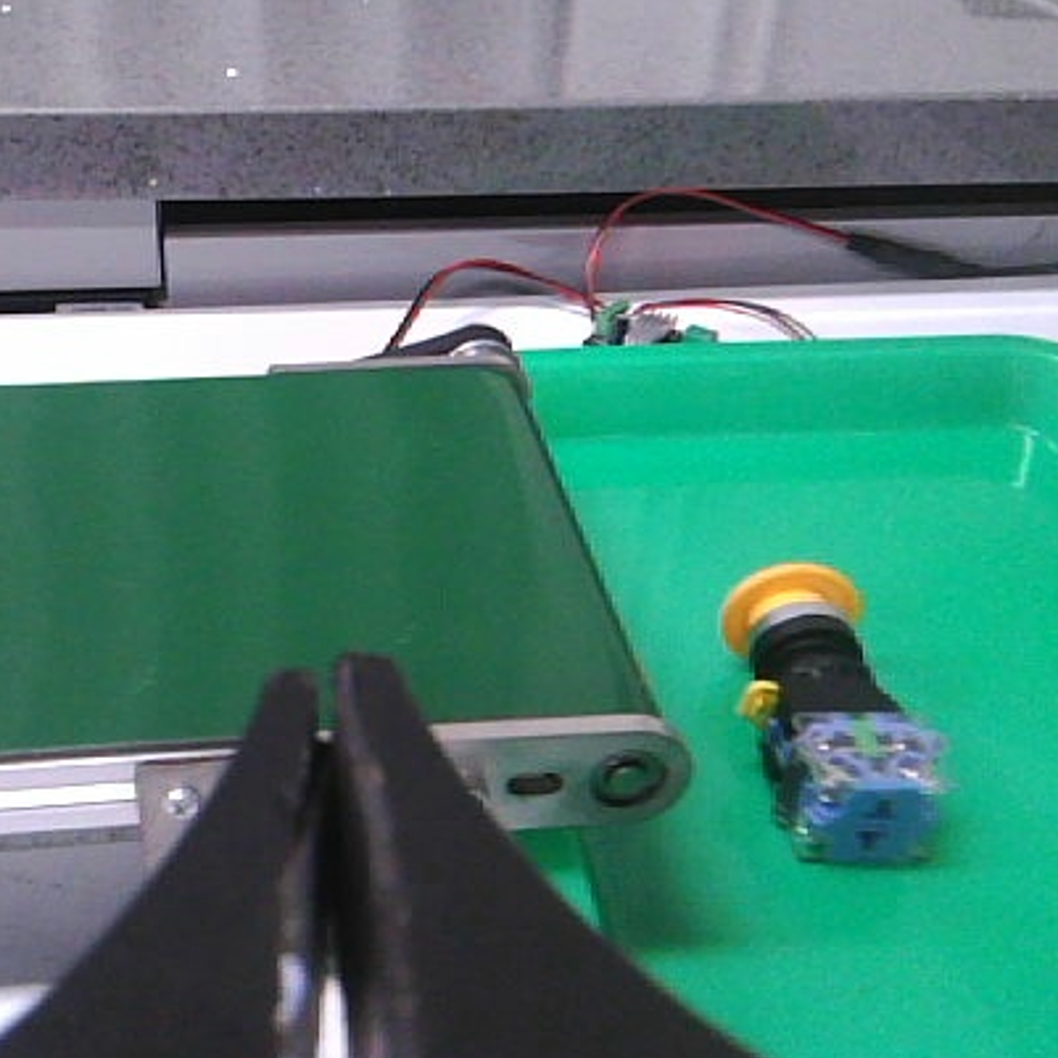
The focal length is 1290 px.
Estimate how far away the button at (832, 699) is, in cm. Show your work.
True size ≈ 8.2 cm
Edge pixels: (791, 566), (884, 863)
Apparent size = √((884 - 791)² + (863 - 566)²) = 311 px
Depth = focal length · true size / apparent size = 1290 · 8.2 / 311 = 34.0 cm
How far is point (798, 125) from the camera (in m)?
0.520
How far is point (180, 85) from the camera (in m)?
0.532
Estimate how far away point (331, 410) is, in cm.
36.8
